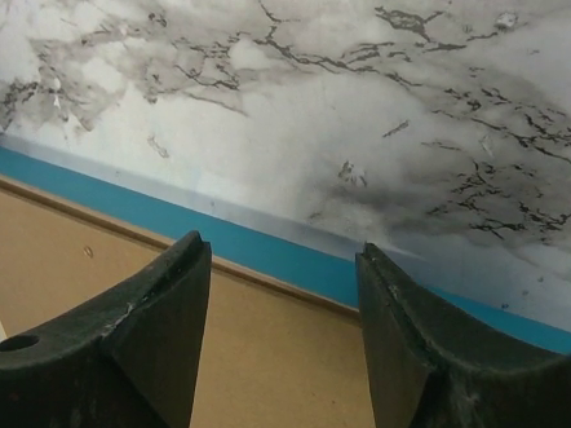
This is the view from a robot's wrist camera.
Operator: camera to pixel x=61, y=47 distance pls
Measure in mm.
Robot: 207 mm
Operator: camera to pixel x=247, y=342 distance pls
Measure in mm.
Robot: 182 mm
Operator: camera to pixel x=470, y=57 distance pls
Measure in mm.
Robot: 120 mm
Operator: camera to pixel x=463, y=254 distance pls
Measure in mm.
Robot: 144 mm
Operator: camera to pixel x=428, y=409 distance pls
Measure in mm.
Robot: 68 mm
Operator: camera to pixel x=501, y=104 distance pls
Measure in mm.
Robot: 121 mm
